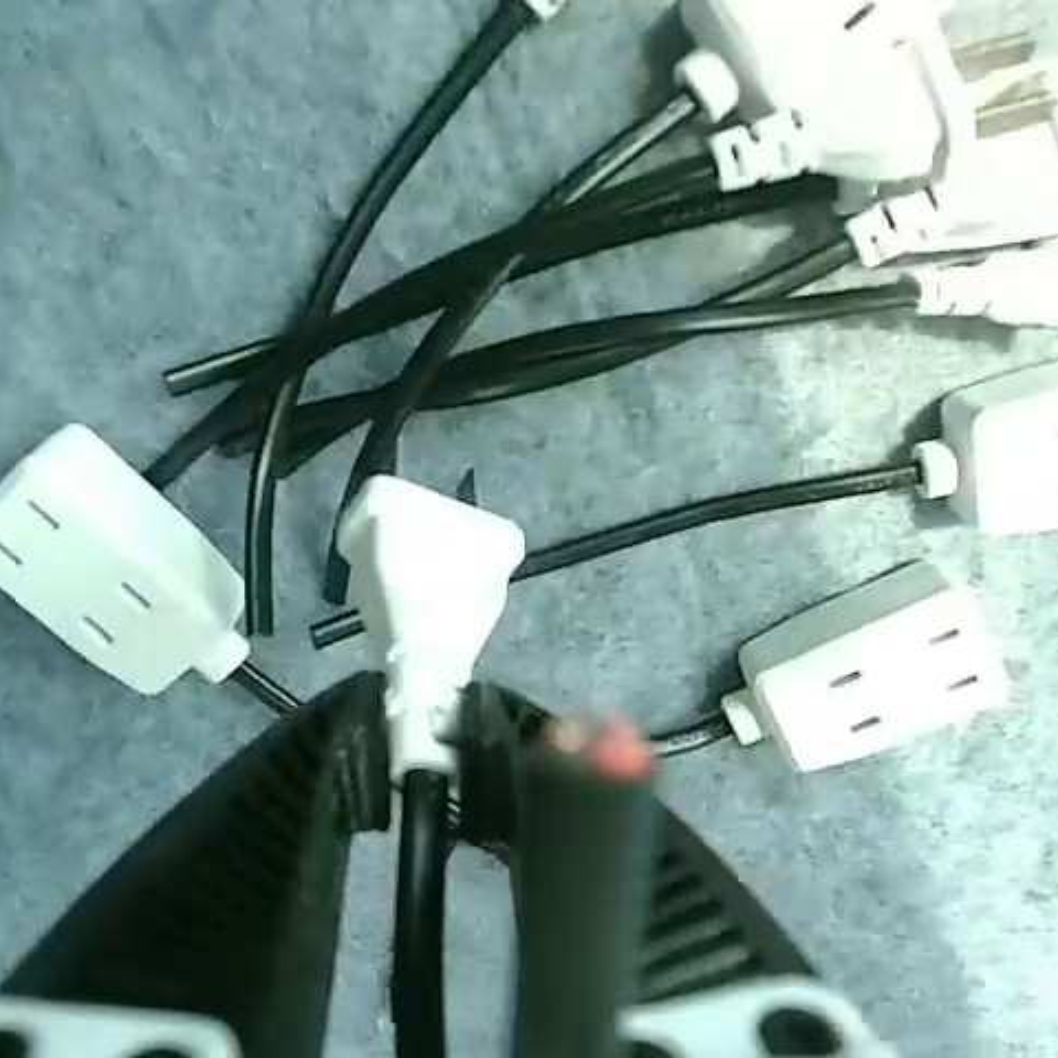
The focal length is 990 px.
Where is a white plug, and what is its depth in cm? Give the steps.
Pixel: (80, 541)
Edge pixels: (7, 476), (225, 675)
Span in the image = √((225 − 7)² + (675 − 476)²) = 295 px
True span ≈ 5.5 cm
Depth = focal length × true span / span in the image = 990 × 5.5 / 295 = 18.5 cm
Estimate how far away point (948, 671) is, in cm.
20.4
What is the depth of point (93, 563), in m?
0.184
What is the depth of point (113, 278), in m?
0.187
